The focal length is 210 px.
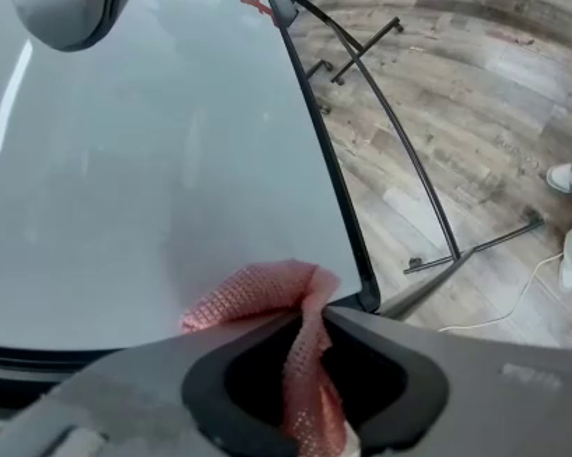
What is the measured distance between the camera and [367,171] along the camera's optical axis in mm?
971

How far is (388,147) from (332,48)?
0.880 meters

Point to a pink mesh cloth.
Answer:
[301, 376]

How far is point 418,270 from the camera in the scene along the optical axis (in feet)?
2.592

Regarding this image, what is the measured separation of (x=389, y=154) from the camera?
0.860 metres

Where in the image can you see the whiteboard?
(99, 158)

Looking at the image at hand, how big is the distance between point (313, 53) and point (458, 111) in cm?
116.5

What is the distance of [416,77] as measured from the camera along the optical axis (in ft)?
2.238

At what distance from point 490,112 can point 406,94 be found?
36.8cm

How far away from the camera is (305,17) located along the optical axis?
1.319 m

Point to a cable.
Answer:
(523,292)

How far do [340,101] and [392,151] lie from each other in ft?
1.604

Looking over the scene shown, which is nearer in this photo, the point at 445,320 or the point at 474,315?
the point at 474,315

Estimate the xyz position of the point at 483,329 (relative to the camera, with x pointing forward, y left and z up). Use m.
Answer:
(0.564, -0.708, -0.398)

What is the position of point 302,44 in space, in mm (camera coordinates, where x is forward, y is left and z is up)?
(1330, -115, 1498)

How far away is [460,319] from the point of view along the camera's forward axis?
631 mm

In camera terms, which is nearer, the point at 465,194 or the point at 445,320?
the point at 465,194

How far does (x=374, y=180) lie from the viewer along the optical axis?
3.086 feet

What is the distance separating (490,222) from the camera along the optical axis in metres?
0.534

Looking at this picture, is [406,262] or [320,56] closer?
[406,262]
